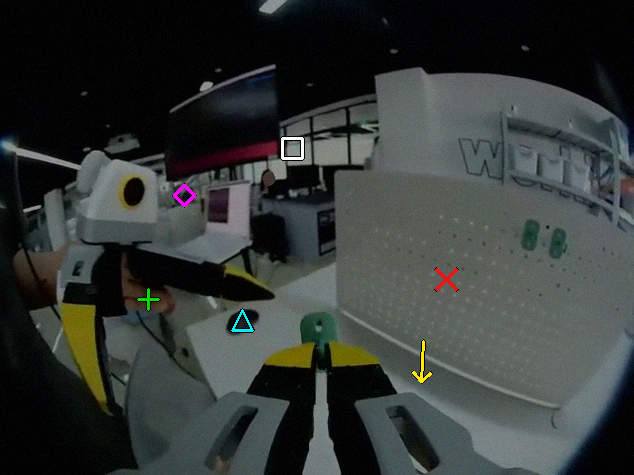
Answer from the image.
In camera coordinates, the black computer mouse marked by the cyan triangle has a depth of 0.502 m.
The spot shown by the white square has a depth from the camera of 4.839 m.
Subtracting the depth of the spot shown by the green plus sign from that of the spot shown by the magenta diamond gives 3.640 m.
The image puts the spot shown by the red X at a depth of 0.312 m.
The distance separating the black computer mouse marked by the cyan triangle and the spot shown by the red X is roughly 0.483 m.
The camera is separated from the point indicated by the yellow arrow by 0.320 m.
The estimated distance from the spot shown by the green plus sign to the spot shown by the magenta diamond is 4.730 m.
